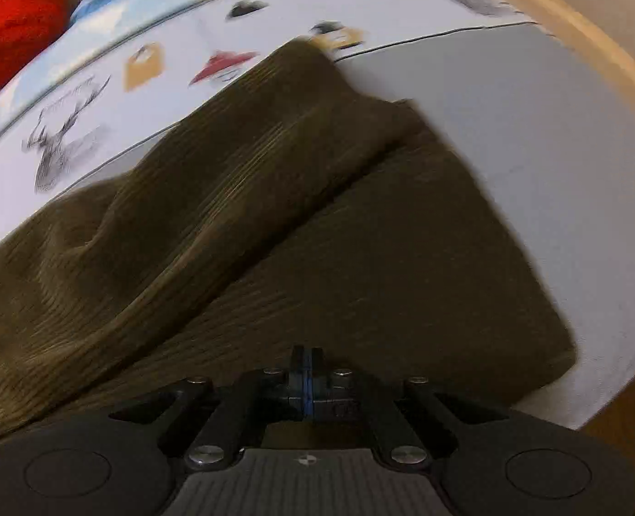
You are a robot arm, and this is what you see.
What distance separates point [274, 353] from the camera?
16.5 centimetres
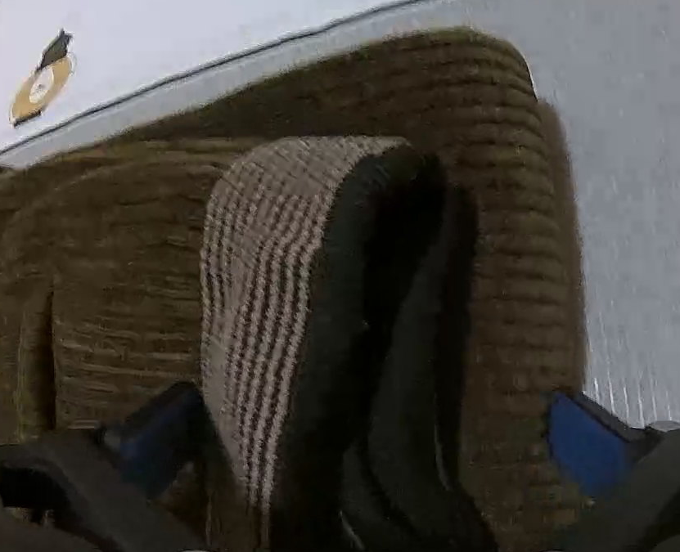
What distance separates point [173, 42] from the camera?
30.4 centimetres
